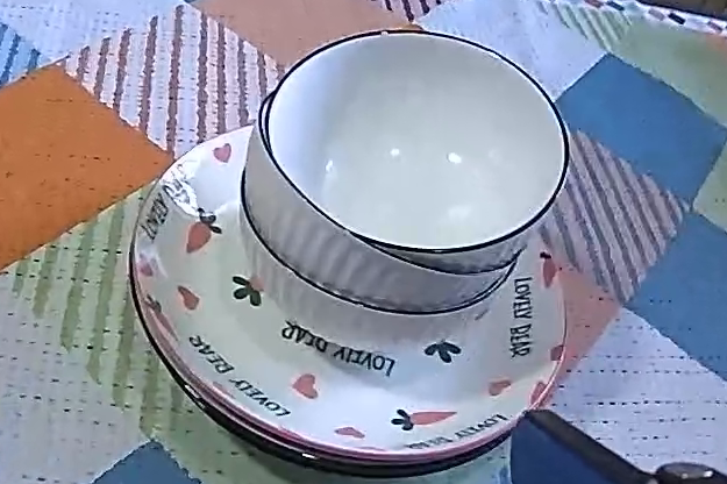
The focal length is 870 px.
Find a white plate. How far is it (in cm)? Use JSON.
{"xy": [441, 400], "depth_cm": 35.9}
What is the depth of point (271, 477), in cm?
35.5
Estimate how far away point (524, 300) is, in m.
0.393
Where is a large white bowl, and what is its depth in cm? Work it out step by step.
Location: (421, 142)
Edges: (294, 66), (542, 217)
Apparent span = √((542 − 294)² + (217 − 66)²) = 290 px
Physical span ≈ 11.5 cm
Depth = focal length × physical span ÷ apparent span = 870 × 11.5 ÷ 290 = 34.5 cm
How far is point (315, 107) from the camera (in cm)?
34.4
